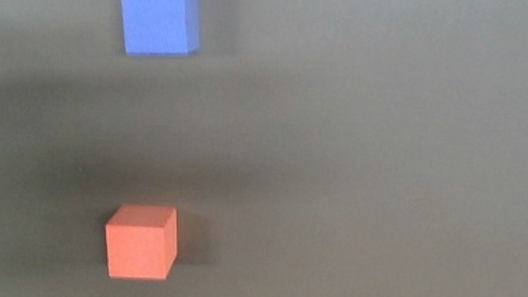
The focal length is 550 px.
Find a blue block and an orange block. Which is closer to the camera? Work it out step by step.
Blue block: at (160, 16), depth ~ 50.9 cm
Orange block: at (141, 234), depth ~ 57.3 cm
Comparison: 50.9 < 57.3
Closer: blue block
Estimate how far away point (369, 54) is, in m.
0.576
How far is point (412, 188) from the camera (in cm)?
61.8
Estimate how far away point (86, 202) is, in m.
0.630
